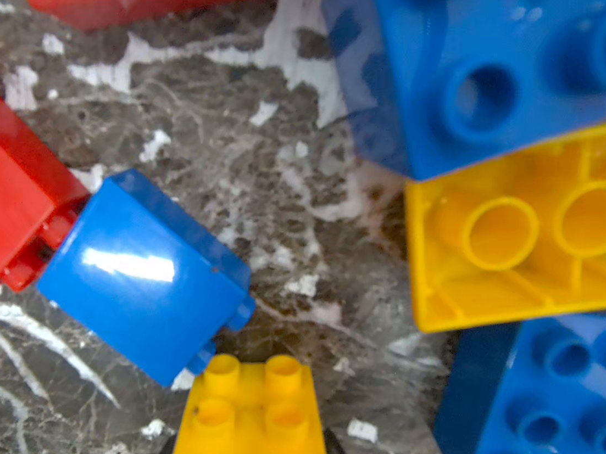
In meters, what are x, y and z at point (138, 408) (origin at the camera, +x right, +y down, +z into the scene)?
(-0.050, 0.051, 0.104)

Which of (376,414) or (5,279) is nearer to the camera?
(5,279)

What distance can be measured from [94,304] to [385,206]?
0.235ft

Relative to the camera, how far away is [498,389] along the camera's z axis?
8.9 cm

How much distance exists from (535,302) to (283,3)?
0.076 metres

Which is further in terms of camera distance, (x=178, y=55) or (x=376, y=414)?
(x=376, y=414)

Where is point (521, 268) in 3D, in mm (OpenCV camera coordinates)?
(44, 8, 84)

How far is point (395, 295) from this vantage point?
10.0 cm

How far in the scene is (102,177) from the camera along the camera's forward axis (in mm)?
86

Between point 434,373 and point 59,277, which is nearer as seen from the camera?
point 59,277

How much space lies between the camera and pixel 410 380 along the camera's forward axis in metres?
0.107

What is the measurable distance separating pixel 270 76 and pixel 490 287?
62 mm

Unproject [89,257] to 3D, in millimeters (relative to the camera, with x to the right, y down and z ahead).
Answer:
(-47, 6, 74)

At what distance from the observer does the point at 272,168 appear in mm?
89

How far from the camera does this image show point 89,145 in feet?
0.274

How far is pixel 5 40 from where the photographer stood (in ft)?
0.250

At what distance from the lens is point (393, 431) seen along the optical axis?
0.112m

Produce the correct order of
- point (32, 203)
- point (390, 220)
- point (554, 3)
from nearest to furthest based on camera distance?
point (554, 3), point (32, 203), point (390, 220)

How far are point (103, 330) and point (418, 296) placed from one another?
69mm

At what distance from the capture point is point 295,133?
88mm

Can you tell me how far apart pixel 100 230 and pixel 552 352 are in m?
0.096

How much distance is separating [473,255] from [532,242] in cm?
1.1

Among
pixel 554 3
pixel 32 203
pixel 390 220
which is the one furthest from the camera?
pixel 390 220
